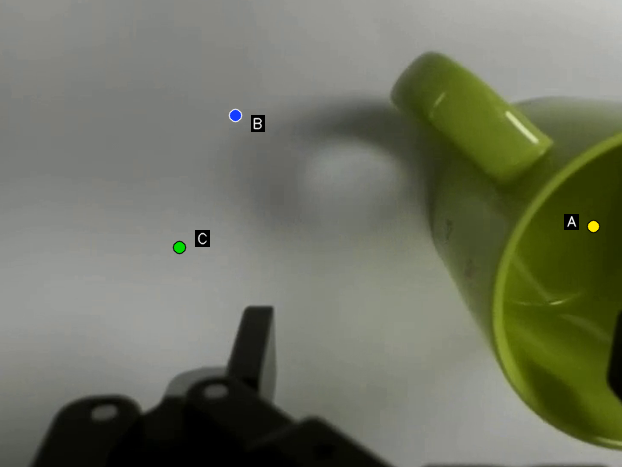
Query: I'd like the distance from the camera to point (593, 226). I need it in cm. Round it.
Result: It's about 23 centimetres away.
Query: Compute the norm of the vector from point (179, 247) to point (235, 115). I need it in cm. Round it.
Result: The distance is about 5 centimetres.
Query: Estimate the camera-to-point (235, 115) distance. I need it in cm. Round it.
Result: The depth is 23 centimetres.
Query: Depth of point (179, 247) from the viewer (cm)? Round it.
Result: That's 24 centimetres.
